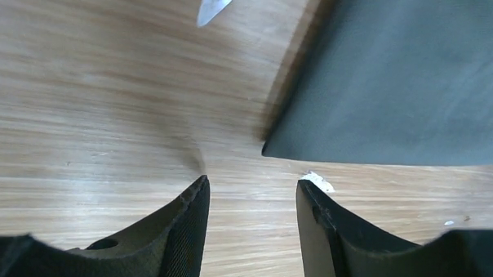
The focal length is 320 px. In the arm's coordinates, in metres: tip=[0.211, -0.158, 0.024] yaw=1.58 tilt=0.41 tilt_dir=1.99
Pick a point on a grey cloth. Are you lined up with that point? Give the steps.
Grey cloth: pixel (410, 76)
Going straight down, the gripper lands at: (244, 163)
Offset right in the image ≈ 0.082 m
Offset up in the image ≈ 0.036 m
Image right, in the arm's axes = (cos(yaw), sin(yaw)) = (cos(1.58), sin(1.58)) = (-0.009, 1.000)
Image up, in the arm's axes = (-sin(yaw), cos(yaw)) = (-1.000, -0.009)
Move = offset right × image right + offset up × image up = 0.082 × (-0.009, 1.000) + 0.036 × (-1.000, -0.009) = (-0.037, 0.082) m
Goal = tip + move = (0.211, -0.158) + (-0.037, 0.082) = (0.174, -0.076) m
Distance to move = √((-0.037)² + 0.082²) = 0.090 m
Lined up (within 0.02 m)? 0.090 ≥ 0.02, so no
